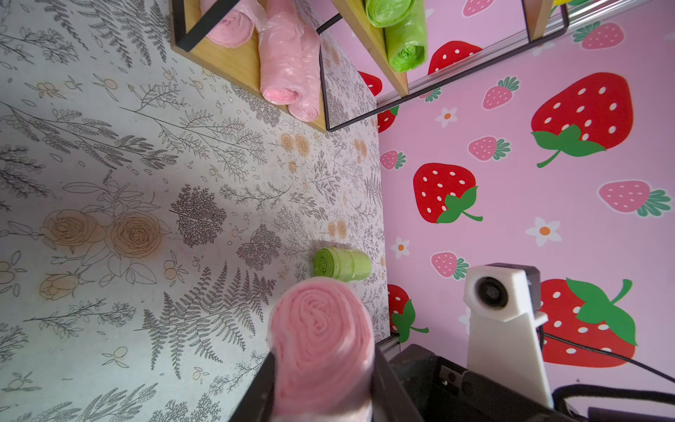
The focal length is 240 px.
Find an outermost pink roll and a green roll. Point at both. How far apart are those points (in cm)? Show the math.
Outermost pink roll: pixel (320, 334), depth ≈ 8.0 cm
Green roll: pixel (406, 37), depth ≈ 28.3 cm
Offset across the image ≈ 26.0 cm
Depth offset = 28.3 - 8.0 = 20.3 cm
Total distance = √(offset across the image² + depth offset²) = √(26.0² + 20.3²) = 33.0 cm
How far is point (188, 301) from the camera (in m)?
0.238
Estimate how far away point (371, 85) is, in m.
0.750
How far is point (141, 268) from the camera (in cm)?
20.9
